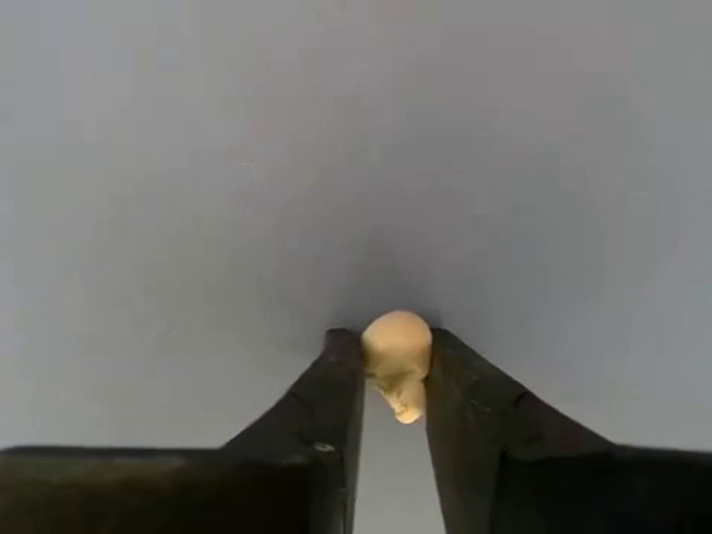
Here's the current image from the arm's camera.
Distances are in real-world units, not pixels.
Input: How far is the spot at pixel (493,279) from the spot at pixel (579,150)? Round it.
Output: 3 cm
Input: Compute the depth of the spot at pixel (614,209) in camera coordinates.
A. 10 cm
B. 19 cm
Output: A
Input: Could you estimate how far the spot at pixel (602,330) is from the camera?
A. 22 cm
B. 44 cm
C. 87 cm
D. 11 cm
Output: D
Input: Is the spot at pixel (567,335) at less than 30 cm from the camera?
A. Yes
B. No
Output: A
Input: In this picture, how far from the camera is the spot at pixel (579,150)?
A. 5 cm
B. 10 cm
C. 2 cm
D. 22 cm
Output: B
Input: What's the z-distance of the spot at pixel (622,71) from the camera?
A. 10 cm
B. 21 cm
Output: A
